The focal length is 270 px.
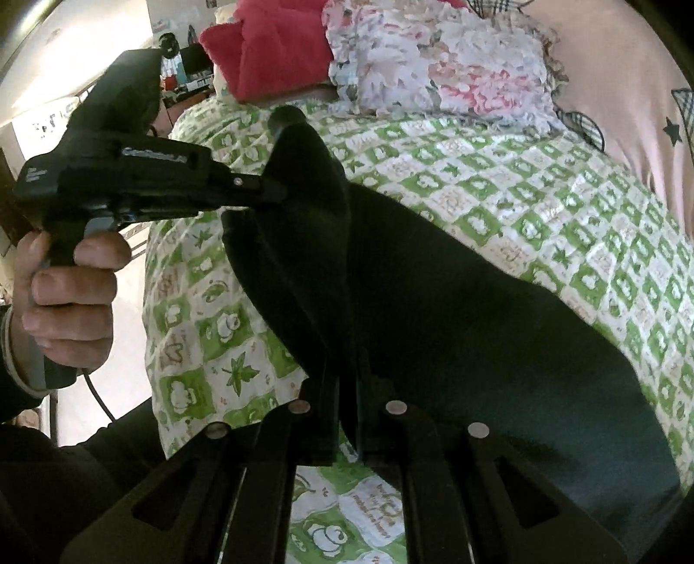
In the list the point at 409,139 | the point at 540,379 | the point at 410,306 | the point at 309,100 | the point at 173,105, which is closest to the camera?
the point at 540,379

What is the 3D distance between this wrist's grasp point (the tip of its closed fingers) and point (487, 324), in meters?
0.08

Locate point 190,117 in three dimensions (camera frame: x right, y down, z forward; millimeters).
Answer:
(-354, -390, 448)

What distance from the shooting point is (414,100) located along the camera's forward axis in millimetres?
342

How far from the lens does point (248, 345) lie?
0.574 feet

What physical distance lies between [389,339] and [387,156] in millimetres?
251

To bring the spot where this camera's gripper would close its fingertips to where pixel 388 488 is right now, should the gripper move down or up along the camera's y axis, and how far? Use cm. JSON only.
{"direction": "down", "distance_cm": 7.5}

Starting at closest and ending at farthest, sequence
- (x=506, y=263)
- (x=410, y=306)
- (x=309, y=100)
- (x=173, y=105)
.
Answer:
(x=410, y=306)
(x=506, y=263)
(x=309, y=100)
(x=173, y=105)

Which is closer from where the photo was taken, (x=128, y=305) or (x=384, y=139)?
(x=384, y=139)

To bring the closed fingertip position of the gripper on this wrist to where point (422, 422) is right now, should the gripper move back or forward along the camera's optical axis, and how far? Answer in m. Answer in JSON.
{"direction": "back", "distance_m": 0.063}

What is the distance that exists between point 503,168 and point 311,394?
0.34 meters

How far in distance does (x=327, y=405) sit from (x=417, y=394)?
0.06 m

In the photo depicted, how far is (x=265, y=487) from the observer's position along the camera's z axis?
44 mm

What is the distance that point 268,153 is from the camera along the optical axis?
34.2 centimetres

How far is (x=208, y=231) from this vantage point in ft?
0.83

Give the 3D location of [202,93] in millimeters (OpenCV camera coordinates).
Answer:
(-1208, -1646, 1586)

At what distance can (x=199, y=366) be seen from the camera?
16.8 cm

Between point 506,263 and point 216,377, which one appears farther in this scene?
point 506,263

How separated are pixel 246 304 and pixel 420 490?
0.18 m

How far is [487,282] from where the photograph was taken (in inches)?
6.02

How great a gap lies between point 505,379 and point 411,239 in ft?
0.37

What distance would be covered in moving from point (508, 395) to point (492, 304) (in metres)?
0.06

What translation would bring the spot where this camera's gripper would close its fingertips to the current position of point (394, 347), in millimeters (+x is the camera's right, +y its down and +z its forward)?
(25, -4, 6)

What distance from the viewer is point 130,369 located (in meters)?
0.90

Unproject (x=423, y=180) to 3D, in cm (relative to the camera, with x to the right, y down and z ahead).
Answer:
(8.7, -11.6, 26.7)

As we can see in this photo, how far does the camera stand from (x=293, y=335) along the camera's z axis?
0.17 m

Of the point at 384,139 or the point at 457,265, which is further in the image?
the point at 384,139
